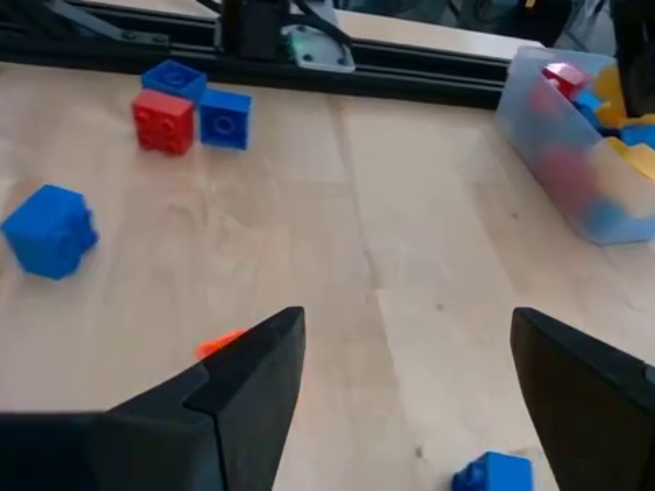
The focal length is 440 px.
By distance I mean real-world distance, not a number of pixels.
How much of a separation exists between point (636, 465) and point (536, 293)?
23.3cm

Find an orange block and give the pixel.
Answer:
(219,345)

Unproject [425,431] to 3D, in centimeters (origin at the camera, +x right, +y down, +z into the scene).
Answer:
(4.6, 8.8, 20.5)

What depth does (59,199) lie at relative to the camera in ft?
0.732

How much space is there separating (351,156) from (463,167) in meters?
0.094

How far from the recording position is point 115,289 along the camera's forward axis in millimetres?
231

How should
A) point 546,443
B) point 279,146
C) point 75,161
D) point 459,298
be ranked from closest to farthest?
1. point 546,443
2. point 459,298
3. point 75,161
4. point 279,146

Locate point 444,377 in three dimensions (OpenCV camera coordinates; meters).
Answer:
(0.061, 0.069, 0.225)

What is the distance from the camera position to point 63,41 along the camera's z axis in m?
0.334

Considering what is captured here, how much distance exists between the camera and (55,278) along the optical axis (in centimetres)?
23.0

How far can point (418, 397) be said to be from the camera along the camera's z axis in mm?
216

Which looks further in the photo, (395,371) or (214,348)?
(395,371)

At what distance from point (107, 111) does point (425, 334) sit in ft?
0.875

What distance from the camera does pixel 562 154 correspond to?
1.069 feet

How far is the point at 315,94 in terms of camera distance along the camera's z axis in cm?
38.7

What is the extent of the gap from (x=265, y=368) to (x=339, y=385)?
0.146 m

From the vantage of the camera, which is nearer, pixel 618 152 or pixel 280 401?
pixel 280 401

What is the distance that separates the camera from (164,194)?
280 millimetres
